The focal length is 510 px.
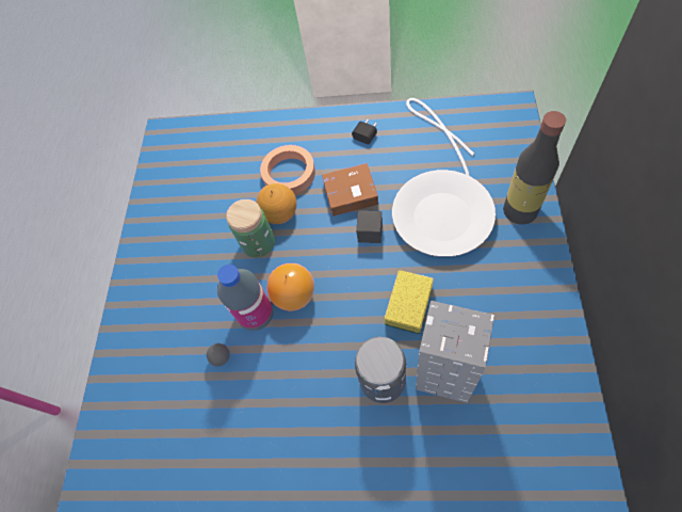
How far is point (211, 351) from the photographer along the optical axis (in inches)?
31.87

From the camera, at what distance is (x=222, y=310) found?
88.0 cm

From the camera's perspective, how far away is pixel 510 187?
2.776ft

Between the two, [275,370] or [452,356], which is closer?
[452,356]

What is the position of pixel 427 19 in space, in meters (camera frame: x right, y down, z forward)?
(0.367, -0.997, 2.172)

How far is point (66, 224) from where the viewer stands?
187.7 centimetres

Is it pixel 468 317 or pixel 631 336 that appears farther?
pixel 631 336

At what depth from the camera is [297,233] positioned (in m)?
0.935

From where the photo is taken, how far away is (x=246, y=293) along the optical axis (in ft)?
2.481

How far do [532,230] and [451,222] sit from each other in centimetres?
13.8

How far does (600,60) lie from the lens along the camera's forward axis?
1.967 m

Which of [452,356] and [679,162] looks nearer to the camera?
[452,356]

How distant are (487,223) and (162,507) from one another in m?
0.675

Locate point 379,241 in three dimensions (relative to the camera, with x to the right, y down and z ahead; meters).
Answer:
(0.068, -0.025, 0.901)

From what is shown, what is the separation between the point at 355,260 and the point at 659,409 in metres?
0.567

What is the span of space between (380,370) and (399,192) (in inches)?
14.26

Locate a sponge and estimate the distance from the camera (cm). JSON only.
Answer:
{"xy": [408, 302], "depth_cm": 82.1}

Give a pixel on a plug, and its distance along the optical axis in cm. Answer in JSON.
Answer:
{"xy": [364, 132], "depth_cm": 99.4}

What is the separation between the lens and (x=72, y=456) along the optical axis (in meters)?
0.794
